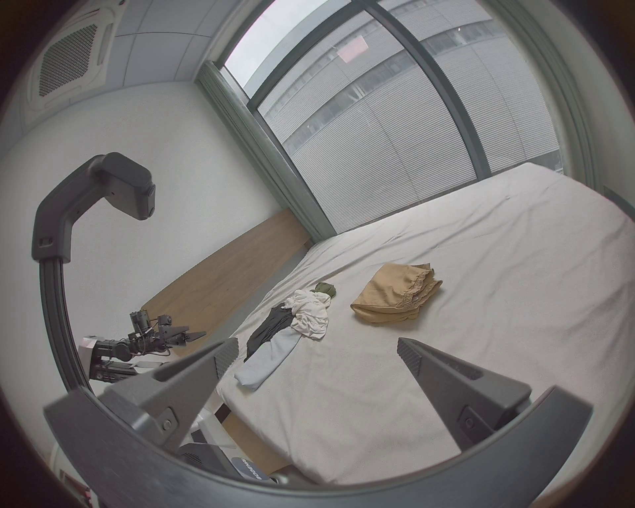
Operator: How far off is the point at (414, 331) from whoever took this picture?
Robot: 0.383 meters.
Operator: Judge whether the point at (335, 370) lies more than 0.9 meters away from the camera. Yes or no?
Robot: No.
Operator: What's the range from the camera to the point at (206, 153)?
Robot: 1.208 meters.
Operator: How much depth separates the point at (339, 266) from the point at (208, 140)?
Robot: 0.252 meters.
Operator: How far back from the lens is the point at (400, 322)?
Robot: 0.437 meters.
